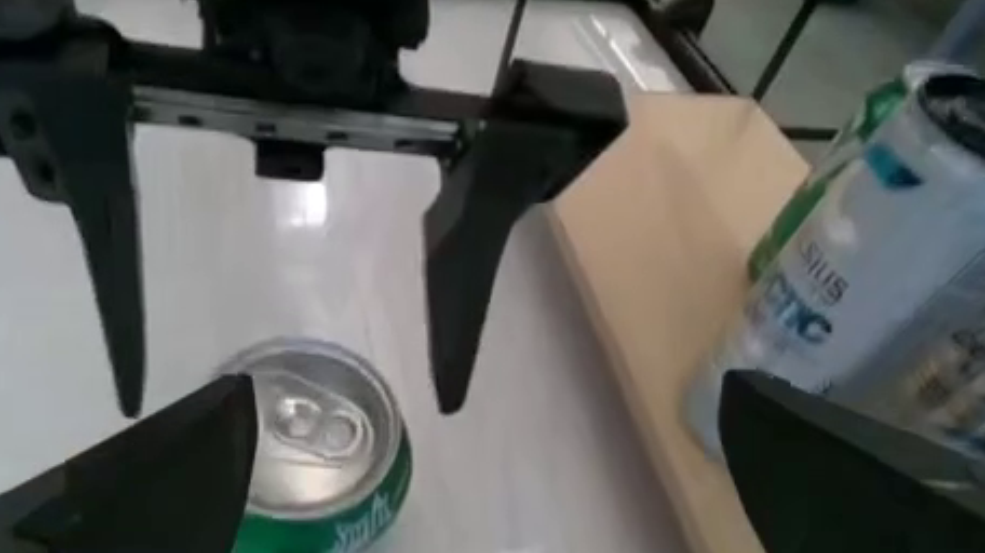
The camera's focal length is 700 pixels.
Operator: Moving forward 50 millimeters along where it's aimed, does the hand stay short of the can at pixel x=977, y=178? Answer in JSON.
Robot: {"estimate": true}
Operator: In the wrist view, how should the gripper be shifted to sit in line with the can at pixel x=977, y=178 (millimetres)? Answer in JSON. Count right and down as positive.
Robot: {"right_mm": 138, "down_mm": -20}
